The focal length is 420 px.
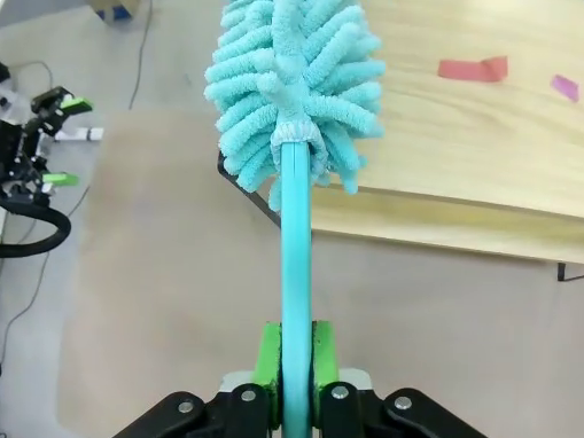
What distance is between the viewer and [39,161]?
1.396 feet

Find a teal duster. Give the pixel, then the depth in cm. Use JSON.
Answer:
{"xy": [292, 79], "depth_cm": 12.8}

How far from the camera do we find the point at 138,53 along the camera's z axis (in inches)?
72.68

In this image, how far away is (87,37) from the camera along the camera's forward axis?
1.950m

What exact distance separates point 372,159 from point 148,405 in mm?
546

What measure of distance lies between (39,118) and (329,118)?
17.68 inches

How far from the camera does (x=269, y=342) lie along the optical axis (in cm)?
12.8

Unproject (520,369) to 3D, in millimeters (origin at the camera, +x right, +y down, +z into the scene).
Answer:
(334, 217, 511)

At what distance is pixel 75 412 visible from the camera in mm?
603

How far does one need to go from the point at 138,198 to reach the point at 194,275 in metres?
0.168

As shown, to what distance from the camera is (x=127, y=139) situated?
68.8 cm

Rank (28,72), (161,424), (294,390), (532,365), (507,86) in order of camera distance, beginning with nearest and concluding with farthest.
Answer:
(161,424), (294,390), (507,86), (532,365), (28,72)

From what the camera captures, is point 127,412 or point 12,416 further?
point 12,416

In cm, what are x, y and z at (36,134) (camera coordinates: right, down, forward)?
(-30.9, -10.4, 42.7)

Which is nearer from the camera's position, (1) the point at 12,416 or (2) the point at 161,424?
(2) the point at 161,424

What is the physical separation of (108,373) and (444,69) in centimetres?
64.7

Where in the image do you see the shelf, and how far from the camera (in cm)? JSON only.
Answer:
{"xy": [481, 157], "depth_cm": 24.5}

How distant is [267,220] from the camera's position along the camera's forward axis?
61.6cm

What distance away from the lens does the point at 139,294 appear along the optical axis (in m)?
0.626
